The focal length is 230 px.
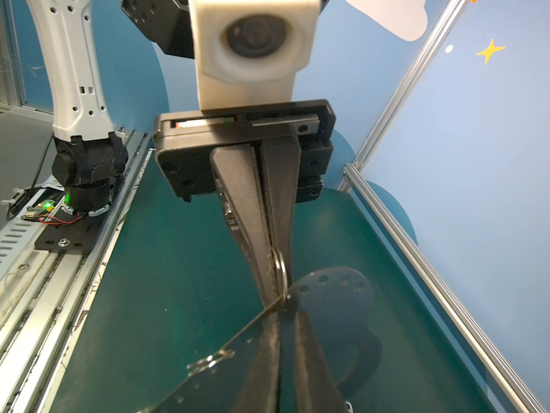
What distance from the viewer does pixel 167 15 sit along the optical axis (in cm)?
17.9

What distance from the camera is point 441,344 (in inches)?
21.40

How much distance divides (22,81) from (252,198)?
0.808 meters

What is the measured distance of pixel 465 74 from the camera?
0.604 meters

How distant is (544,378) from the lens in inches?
16.78

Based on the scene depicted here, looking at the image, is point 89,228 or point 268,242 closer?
point 268,242

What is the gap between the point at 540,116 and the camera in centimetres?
45.8

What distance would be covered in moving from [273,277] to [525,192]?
640 millimetres

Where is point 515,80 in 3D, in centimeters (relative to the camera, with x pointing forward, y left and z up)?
(50.2, -55.7, 27.2)

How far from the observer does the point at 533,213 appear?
45.8 centimetres

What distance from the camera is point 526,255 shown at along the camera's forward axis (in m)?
0.462

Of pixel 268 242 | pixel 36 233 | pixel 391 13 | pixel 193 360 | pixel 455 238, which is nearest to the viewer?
pixel 268 242

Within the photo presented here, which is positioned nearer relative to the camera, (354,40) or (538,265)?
(538,265)

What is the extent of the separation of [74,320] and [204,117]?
0.351m

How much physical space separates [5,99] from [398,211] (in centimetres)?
110.5

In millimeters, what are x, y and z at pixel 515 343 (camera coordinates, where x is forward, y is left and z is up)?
(466, -478, -253)

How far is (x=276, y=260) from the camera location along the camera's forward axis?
4.44 inches

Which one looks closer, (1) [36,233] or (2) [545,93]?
(1) [36,233]

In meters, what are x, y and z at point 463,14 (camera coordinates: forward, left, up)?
(0.625, -0.549, 0.522)

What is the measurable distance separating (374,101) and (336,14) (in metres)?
0.294

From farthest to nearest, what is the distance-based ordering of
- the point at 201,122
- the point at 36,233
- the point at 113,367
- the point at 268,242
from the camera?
the point at 36,233 → the point at 113,367 → the point at 201,122 → the point at 268,242

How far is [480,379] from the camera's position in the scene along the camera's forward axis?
50.2 cm

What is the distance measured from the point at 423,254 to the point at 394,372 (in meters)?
0.332
